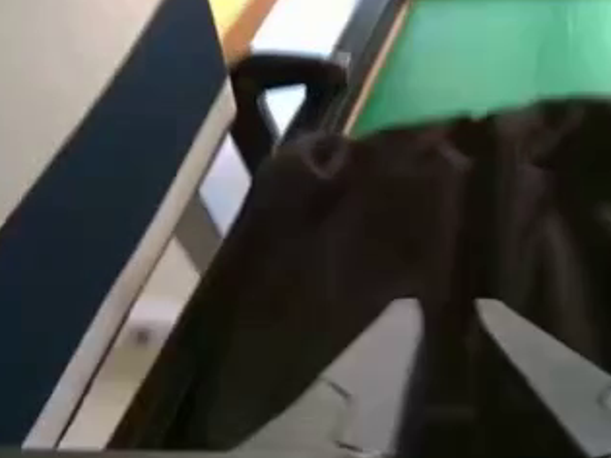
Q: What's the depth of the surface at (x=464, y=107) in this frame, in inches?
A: Somewhere near 12.9 inches.
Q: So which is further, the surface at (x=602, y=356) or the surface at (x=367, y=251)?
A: Farther: the surface at (x=367, y=251)
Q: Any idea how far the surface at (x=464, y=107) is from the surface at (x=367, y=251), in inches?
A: Approximately 4.7 inches.
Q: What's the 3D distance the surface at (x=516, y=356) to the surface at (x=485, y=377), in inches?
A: Approximately 0.5 inches.
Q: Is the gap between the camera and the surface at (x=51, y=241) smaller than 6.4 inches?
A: No.
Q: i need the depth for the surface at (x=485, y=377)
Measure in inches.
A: Maybe 3.5 inches.
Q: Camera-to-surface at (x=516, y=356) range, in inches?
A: 3.1 inches from the camera.
